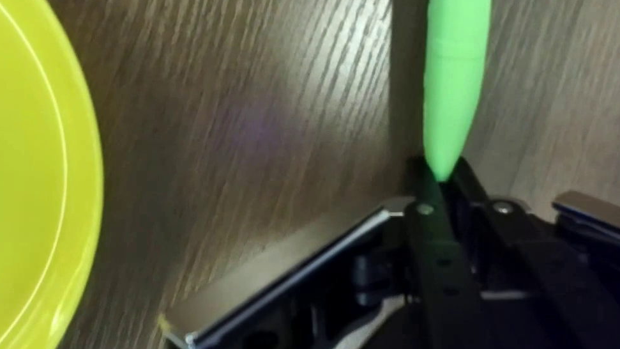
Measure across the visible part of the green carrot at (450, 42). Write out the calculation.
True span: about 1.9 cm
Edge pixels: (427, 41), (486, 45)
Span in the image = sqrt((486 - 427)^2 + (45 - 41)^2) = 59 px
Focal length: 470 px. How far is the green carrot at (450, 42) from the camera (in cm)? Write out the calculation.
Depth = focal length * true span / span in the image = 470 * 1.9 / 59 = 15.1 cm
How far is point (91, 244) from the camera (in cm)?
13.7
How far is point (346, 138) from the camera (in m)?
0.166
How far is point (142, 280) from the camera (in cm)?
15.1
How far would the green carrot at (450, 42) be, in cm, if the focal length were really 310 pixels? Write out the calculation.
Depth = focal length * true span / span in the image = 310 * 1.9 / 59 = 10.0 cm
